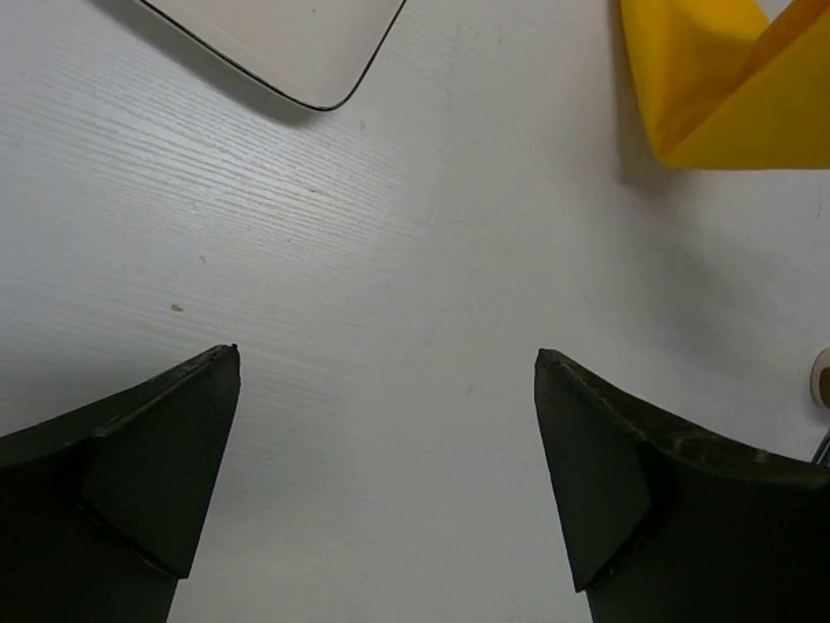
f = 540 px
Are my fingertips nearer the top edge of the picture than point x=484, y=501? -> yes
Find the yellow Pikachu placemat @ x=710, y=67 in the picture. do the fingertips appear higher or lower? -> lower
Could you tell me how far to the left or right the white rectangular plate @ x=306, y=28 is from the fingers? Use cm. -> 5.2 centimetres to the left
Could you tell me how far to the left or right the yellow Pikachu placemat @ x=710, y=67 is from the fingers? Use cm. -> 21.3 centimetres to the right
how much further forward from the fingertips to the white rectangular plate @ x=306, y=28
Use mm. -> 232 millimetres
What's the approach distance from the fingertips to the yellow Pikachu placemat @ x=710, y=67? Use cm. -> 27.3 centimetres
